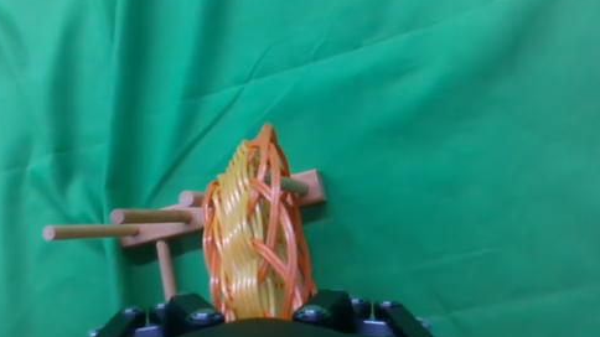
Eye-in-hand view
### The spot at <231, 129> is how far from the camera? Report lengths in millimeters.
roughly 414 millimeters

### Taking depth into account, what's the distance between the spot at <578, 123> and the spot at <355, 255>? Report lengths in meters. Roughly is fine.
roughly 0.16 meters

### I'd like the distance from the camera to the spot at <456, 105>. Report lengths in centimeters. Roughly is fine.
roughly 37 centimeters

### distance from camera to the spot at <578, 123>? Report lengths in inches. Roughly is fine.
roughly 14 inches

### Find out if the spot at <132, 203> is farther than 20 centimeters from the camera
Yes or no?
yes

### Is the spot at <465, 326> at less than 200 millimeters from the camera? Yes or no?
no

